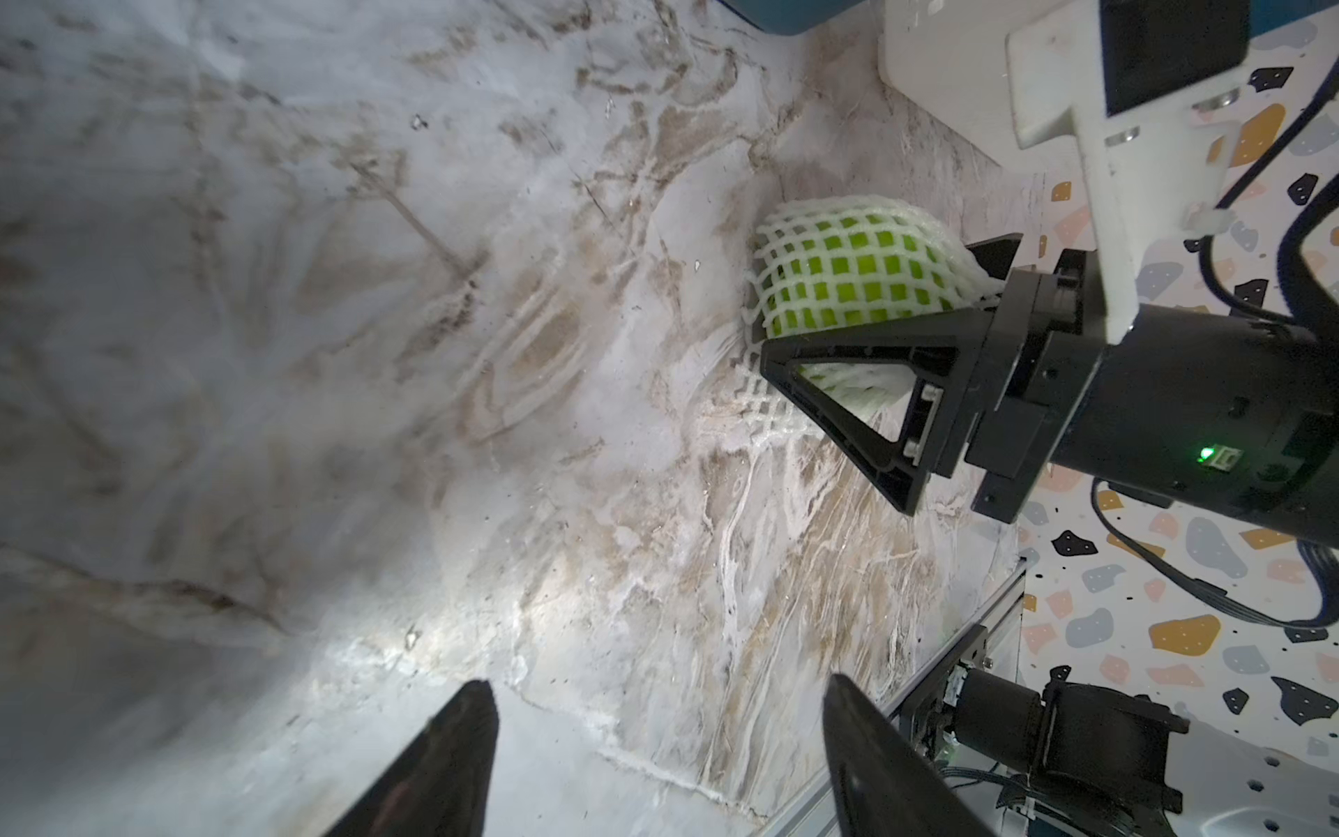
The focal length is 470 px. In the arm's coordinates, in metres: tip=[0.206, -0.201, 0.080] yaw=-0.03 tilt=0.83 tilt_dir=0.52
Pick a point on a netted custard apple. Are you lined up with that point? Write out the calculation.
Netted custard apple: pixel (855, 283)
Going straight down, the gripper lands at: (510, 598)
Error right in the picture ~ 0.126 m
Error up in the picture ~ 0.100 m
Picture right, in the arm's axes = (cos(yaw), sin(yaw)) = (cos(-0.03), sin(-0.03)) = (1.000, -0.030)
Picture up, in the arm's axes = (-sin(yaw), cos(yaw)) = (0.030, 1.000)
Move = error right * picture right + error up * picture up = 0.126 * (1.000, -0.030) + 0.100 * (0.030, 1.000) = (0.129, 0.096) m
New position = tip + move = (0.206, -0.201) + (0.129, 0.096) = (0.335, -0.105) m
Length of the move = sqrt(0.129**2 + 0.096**2) = 0.161 m
Lined up (within 0.02 m)? 0.161 >= 0.02, so no
